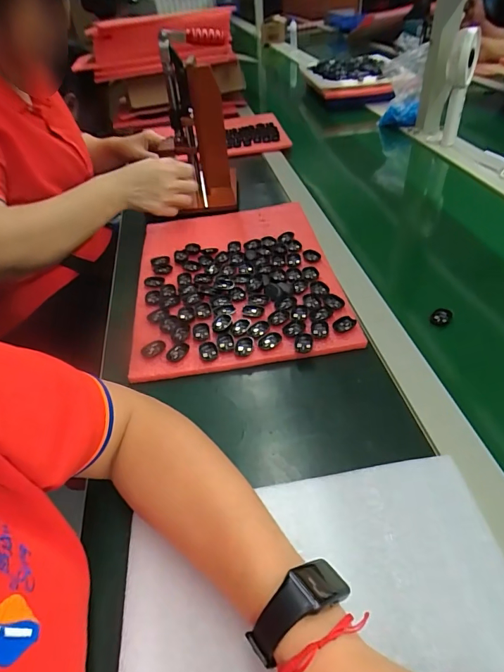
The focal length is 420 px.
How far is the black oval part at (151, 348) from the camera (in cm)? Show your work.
Edges: (141, 354), (165, 343)
True size ≈ 2.9 cm
Size in pixels = sqrt((165 - 141)^2 + (354 - 343)^2) = 26 px
Distance from the camera = focal length * true size / size in pixels = 420 * 2.9 / 26 = 46.8 cm
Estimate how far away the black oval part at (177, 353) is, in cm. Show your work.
Edges: (169, 361), (186, 343)
True size ≈ 2.8 cm
Size in pixels = sqrt((186 - 169)^2 + (361 - 343)^2) = 25 px
Distance from the camera = focal length * true size / size in pixels = 420 * 2.8 / 25 = 47.0 cm
